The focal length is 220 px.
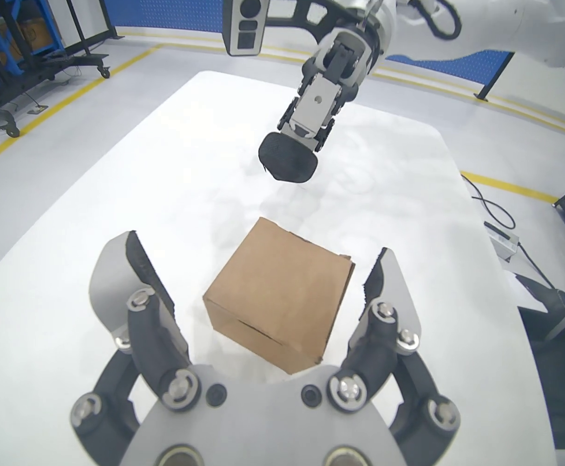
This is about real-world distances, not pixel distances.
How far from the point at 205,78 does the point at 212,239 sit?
46.3cm

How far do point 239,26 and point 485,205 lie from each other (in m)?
1.774

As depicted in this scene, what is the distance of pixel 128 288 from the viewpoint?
74mm

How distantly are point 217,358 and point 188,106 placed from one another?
0.451m

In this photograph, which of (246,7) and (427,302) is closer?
(246,7)

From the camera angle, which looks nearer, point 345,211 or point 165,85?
point 345,211

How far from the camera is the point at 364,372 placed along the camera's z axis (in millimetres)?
63

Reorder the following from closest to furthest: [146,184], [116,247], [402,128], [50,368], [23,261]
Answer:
[116,247], [50,368], [23,261], [146,184], [402,128]

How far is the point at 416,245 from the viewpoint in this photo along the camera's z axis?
0.309 meters

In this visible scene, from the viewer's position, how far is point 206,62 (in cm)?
222.2

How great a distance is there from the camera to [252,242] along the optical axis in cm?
17.1

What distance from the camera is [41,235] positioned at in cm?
21.7

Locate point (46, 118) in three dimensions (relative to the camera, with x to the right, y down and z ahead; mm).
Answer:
(-1675, -826, 1368)

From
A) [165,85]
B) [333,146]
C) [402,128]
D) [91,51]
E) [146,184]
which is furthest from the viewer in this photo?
[91,51]

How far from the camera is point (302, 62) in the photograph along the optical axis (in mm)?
2520

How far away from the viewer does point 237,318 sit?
0.463 ft

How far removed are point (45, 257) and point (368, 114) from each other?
2.079 ft

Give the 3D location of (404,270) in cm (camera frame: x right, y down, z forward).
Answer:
(15.1, 4.6, 28.0)

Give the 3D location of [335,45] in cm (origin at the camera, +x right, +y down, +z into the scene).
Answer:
(4.2, -14.6, 17.2)

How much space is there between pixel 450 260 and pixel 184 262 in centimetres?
33.8

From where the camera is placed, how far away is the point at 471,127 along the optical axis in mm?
2034

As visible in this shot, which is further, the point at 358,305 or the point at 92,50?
the point at 92,50

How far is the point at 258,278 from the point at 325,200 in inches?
8.20
